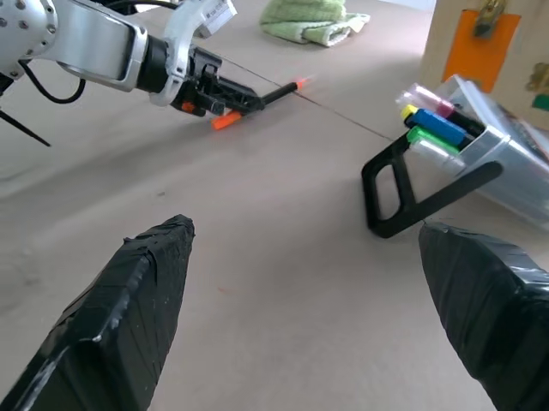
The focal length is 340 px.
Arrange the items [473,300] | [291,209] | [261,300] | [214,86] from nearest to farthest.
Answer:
1. [473,300]
2. [261,300]
3. [291,209]
4. [214,86]

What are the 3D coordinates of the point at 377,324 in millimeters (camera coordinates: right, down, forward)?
(67, 74, 210)

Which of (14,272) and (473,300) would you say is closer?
(473,300)

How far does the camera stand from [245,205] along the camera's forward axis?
0.959 ft

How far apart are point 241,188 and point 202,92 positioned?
0.104m

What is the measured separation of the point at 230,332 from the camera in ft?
0.701

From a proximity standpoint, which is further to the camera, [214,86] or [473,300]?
[214,86]

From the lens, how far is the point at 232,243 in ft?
0.866

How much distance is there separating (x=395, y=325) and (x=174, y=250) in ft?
0.558

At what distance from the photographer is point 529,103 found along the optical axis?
1.080 ft

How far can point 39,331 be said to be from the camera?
223mm

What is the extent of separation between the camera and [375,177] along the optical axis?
0.934ft

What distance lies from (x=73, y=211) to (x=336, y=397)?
0.265 metres

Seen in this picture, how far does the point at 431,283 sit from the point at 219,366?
15.0 centimetres

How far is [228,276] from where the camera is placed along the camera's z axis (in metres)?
0.243

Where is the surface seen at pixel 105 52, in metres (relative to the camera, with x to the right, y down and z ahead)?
(-0.134, -0.125, 0.274)

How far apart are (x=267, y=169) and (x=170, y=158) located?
0.338ft

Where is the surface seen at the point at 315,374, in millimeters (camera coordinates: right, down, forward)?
(26, 97, 192)

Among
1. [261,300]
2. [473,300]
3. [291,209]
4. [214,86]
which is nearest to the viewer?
[473,300]

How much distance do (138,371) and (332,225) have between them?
8.61 inches

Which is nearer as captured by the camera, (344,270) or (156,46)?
(344,270)

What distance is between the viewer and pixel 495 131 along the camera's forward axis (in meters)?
0.188

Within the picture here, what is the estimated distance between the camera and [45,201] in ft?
1.035
